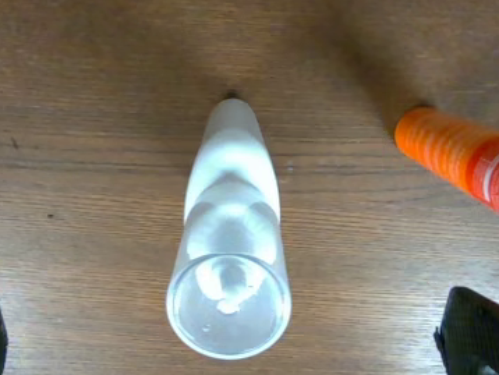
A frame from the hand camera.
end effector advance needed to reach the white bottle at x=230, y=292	0.014 m
